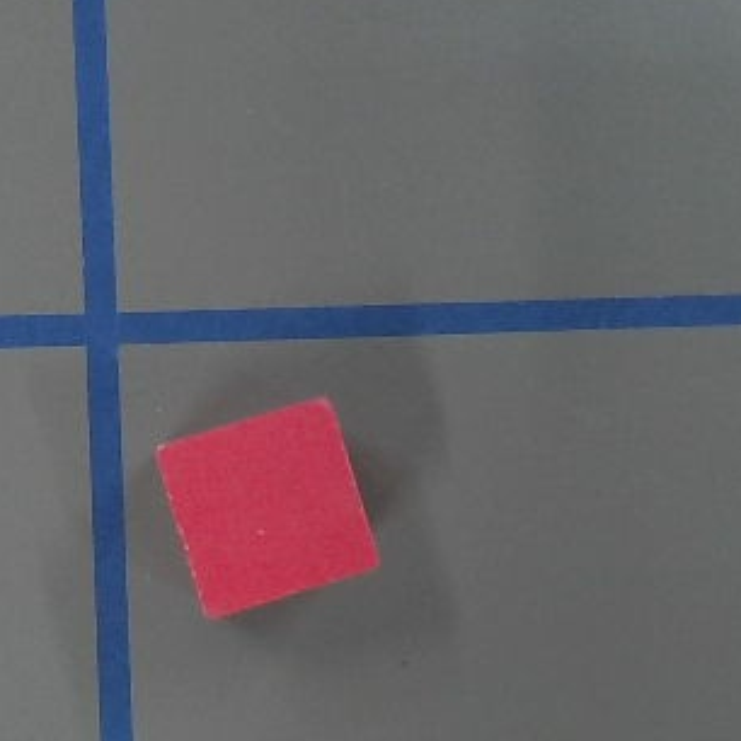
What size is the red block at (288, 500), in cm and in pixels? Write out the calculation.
Actual span ≈ 4.9 cm
Edges: (179, 534), (355, 480)
Apparent span = √((355 - 179)² + (534 - 480)²) = 184 px
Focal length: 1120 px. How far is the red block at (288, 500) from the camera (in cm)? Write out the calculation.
Depth = focal length × actual span / apparent span = 1120 × 4.9 / 184 = 29.8 cm
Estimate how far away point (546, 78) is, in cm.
35.2
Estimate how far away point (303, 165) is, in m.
0.348
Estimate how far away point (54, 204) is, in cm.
34.4
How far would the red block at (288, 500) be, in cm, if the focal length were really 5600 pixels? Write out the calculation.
Depth = focal length × actual span / apparent span = 5600 × 4.9 / 184 = 149.1 cm
